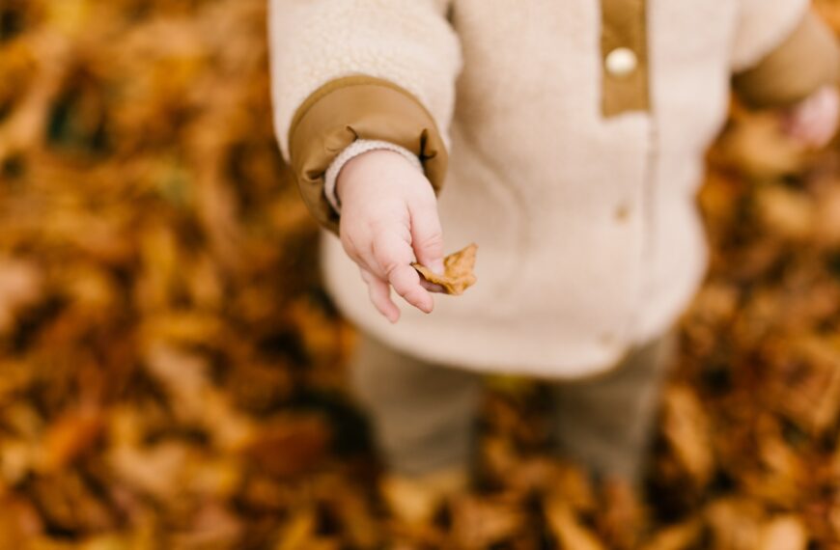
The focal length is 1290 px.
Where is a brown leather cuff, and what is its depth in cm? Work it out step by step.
Pixel: (354, 123)
Edges: (289, 151), (430, 115)
Span in the image = sqrt((430 - 289)**2 + (151 - 115)**2) = 146 px
Physical span ~ 7.8 cm
Depth = focal length * physical span / span in the image = 1290 * 7.8 / 146 = 68.9 cm
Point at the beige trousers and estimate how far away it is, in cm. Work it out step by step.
Pixel: (452, 399)
Edges: (356, 397), (655, 414)
Span in the image = sqrt((655 - 356)**2 + (414 - 397)**2) = 299 px
Physical span ~ 24.6 cm
Depth = focal length * physical span / span in the image = 1290 * 24.6 / 299 = 106.1 cm
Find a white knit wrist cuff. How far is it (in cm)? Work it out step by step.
Pixel: (353, 153)
Edges: (323, 182), (404, 147)
Span in the image = sqrt((404 - 323)**2 + (182 - 147)**2) = 88 px
Physical span ~ 4.7 cm
Depth = focal length * physical span / span in the image = 1290 * 4.7 / 88 = 68.9 cm
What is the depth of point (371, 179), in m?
0.676
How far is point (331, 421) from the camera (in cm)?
115.8
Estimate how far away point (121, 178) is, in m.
1.270
